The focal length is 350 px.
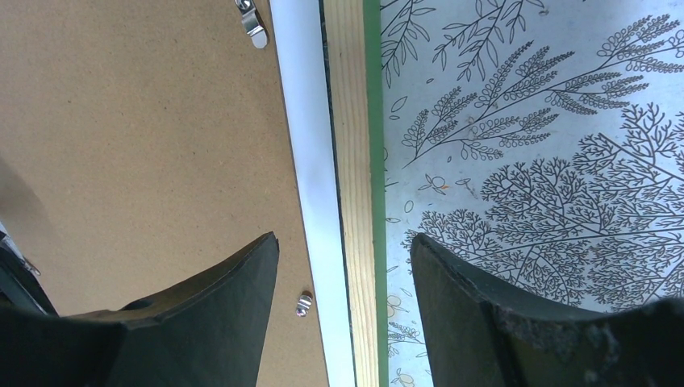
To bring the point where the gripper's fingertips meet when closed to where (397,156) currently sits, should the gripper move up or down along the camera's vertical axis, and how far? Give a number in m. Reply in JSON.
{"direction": "up", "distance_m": 0.038}

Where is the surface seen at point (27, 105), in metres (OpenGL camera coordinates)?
(-0.201, 0.059, -0.219)

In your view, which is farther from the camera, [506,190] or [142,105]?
[142,105]

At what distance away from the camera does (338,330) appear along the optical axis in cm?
22.2

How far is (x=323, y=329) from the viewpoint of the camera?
22.7 cm

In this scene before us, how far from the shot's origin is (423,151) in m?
0.156

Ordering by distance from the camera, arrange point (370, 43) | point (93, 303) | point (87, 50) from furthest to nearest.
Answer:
point (93, 303)
point (87, 50)
point (370, 43)

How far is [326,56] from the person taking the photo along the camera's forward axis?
14.2cm

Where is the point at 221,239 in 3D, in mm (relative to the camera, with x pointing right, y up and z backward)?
(-77, -26, -216)

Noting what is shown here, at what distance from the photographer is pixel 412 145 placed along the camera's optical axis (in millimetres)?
157

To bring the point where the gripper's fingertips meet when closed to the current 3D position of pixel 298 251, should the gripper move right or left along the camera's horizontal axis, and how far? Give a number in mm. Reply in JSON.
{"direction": "left", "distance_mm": 26}

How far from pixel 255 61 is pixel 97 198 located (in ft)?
0.551

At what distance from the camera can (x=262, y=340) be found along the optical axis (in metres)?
0.123

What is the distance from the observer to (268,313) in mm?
129

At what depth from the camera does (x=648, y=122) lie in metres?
0.120

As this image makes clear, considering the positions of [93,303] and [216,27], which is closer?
[216,27]

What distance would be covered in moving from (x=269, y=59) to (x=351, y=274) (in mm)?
117

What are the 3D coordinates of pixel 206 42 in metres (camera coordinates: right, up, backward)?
(-0.063, 0.071, -0.158)

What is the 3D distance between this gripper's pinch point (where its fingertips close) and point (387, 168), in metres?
0.042

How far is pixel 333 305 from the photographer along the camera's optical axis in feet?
0.699

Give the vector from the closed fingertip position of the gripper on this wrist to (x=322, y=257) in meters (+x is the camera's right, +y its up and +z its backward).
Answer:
(-0.012, -0.016, -0.048)

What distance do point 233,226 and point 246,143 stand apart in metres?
0.056

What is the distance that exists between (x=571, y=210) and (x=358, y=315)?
4.90 inches

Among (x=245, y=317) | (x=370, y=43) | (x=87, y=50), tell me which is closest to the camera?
(x=245, y=317)

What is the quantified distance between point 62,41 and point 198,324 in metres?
0.200

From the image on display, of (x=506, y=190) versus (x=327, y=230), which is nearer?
(x=506, y=190)

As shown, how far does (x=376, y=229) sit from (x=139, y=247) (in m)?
0.181
